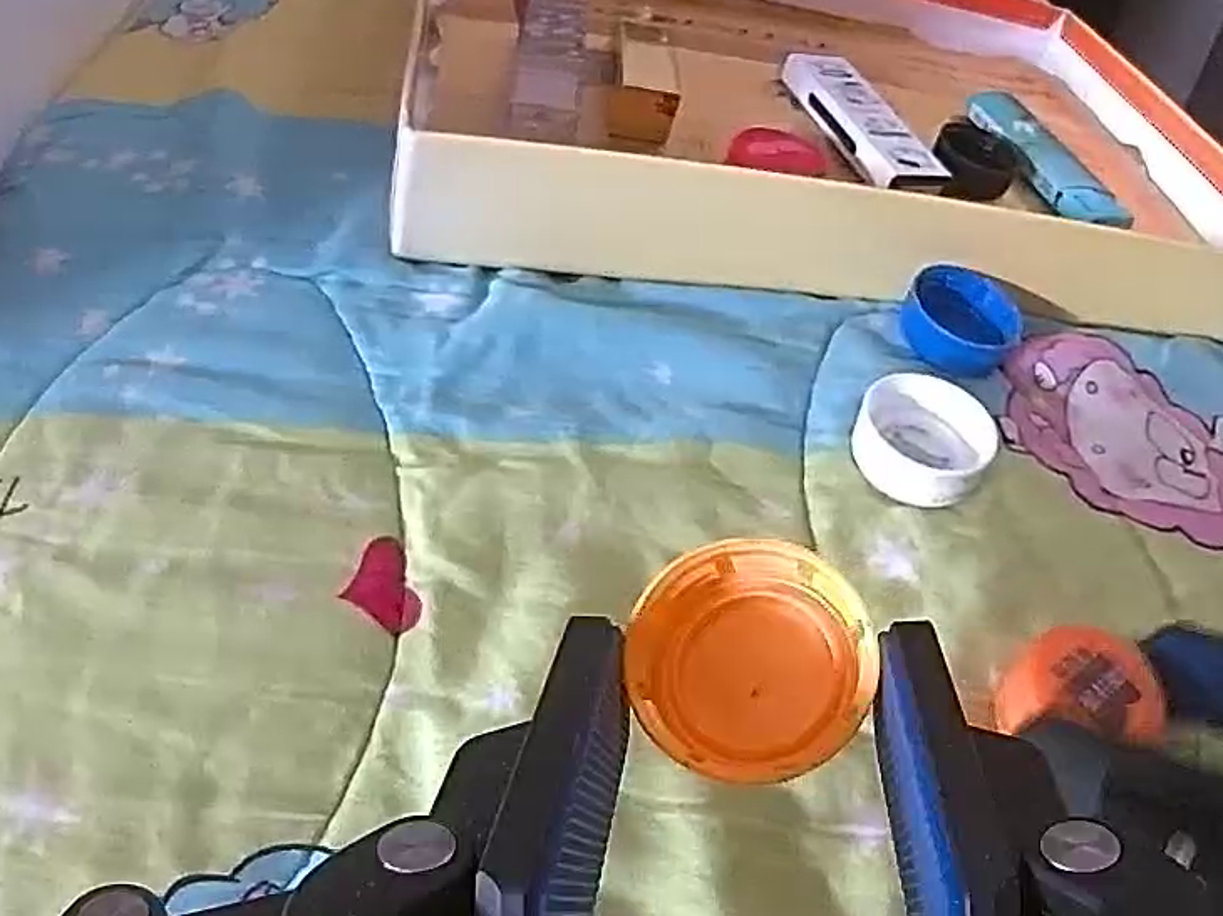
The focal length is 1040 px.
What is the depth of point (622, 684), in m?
0.11
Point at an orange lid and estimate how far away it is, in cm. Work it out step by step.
Location: (754, 657)
Edges: (751, 540), (751, 782)
Apparent size = 782 - 540 = 242 px
True size: about 3.0 cm
Distance from the camera = focal length * true size / apparent size = 1040 * 3.0 / 242 = 12.9 cm
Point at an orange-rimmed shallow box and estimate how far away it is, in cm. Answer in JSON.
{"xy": [511, 166], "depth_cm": 22.1}
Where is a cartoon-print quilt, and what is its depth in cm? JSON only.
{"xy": [213, 506], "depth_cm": 16.1}
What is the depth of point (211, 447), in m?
0.17
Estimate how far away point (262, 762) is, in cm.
13.1
